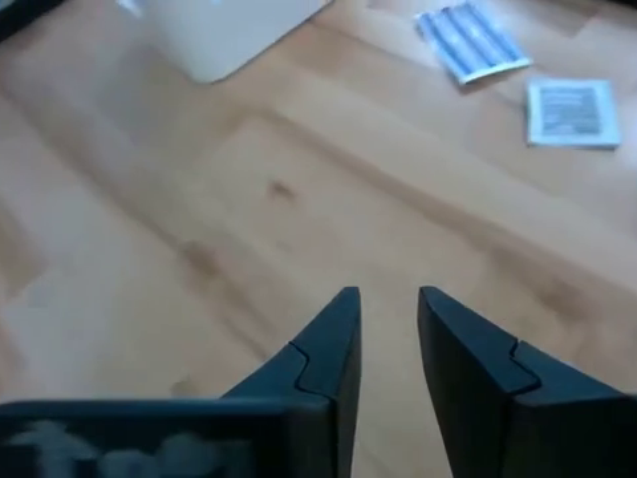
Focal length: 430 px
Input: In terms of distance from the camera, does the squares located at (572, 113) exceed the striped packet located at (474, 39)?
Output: nope
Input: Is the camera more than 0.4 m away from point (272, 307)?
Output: nope
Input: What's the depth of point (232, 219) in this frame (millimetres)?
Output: 282 mm
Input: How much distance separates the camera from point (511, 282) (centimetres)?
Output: 22.1 cm
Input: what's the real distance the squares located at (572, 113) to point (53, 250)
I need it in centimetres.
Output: 35.0 cm
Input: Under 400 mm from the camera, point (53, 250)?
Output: yep
